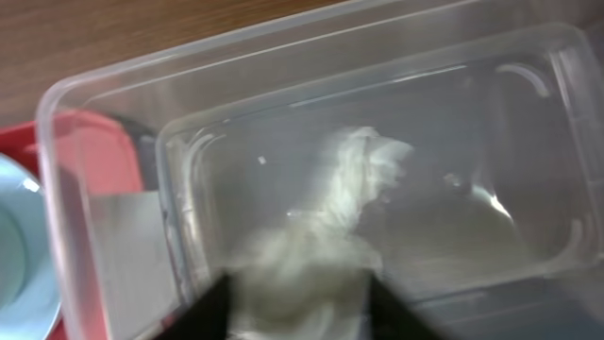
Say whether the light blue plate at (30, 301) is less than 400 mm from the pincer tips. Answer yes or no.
Yes
